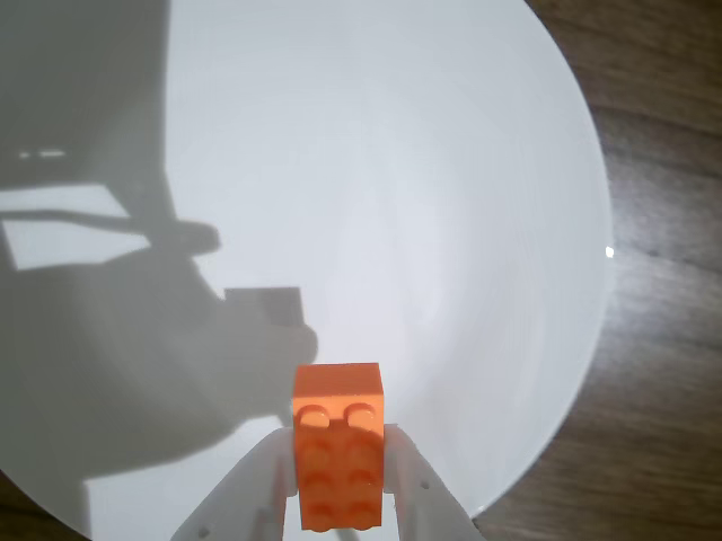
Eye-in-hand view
Question: At which pixel can you see the lego block, and how far away, in inches? Don't guess: give NOT_FOUND if it isn't shown.
Answer: [336, 457], 3.3 inches

Question: Where in the image do you see a plate, and how far from the camera (in inches)? Don't guess: give NOT_FOUND if it isn't shown.
Answer: [451, 203], 4.3 inches

Question: Range to point [302, 271]? Use inches.
Answer: 4.7 inches or so.

Question: What depth would a depth sensor at the camera report for point [257, 176]? Use inches.
Answer: That's 4.5 inches.

